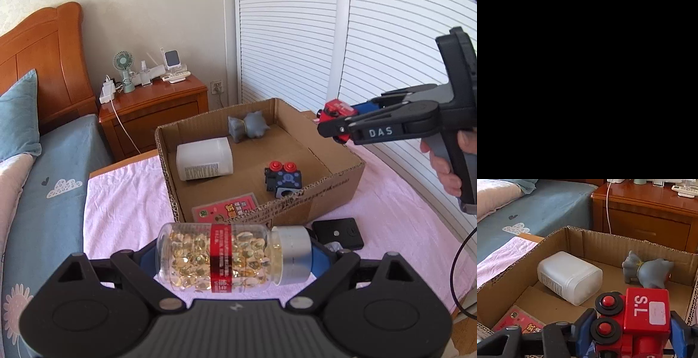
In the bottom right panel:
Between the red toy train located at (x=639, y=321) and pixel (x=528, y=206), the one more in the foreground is the red toy train located at (x=639, y=321).
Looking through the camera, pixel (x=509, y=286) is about three hundred twenty-five millimetres away.
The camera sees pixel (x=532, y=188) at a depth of nine hundred seventy-nine millimetres.
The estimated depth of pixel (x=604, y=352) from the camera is one hundred twenty-one millimetres.
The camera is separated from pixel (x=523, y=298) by three hundred forty-seven millimetres.
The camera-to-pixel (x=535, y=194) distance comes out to nine hundred ninety-four millimetres.
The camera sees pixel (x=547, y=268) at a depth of three hundred forty millimetres.
